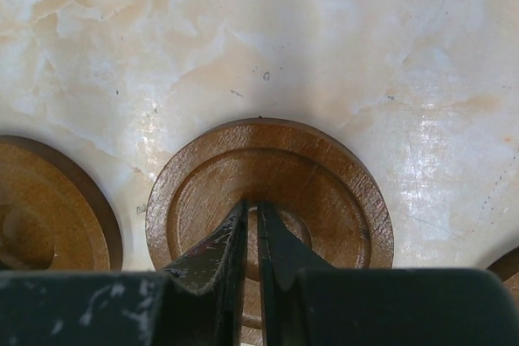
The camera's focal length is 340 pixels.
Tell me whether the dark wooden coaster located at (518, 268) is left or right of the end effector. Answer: Easy: right.
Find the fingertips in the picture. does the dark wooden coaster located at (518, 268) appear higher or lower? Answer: The dark wooden coaster located at (518, 268) is lower in the picture.
